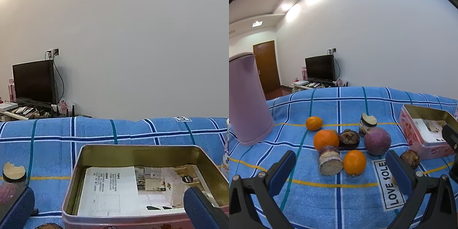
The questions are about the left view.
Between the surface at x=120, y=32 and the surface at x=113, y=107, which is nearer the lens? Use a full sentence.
Measured from the camera, the closer of the surface at x=113, y=107 and the surface at x=120, y=32 is the surface at x=120, y=32.

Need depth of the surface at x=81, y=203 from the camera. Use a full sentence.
Relative to the camera, the surface at x=81, y=203 sits at a depth of 22 centimeters.

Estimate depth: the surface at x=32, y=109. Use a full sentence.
The camera's distance to the surface at x=32, y=109 comes out to 184 centimeters.

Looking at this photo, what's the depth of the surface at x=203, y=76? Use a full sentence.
The depth at the surface at x=203, y=76 is 108 centimeters.

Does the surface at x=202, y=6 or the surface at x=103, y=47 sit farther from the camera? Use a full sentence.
In this photo, of the surface at x=202, y=6 and the surface at x=103, y=47, the more distant one is the surface at x=103, y=47.

